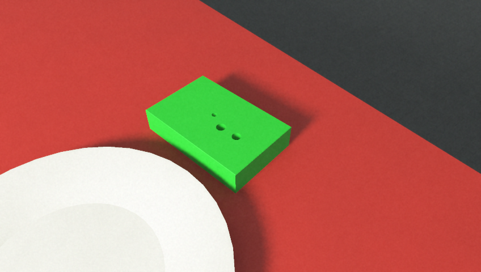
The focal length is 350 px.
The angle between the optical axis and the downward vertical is 44 deg.
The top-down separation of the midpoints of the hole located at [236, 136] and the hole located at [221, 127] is 1.8 cm.
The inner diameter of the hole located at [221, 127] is 0.9 cm.
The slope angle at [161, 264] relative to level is 1 deg.
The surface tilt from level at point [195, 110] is 0 deg.
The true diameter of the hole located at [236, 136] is 0.8 cm.
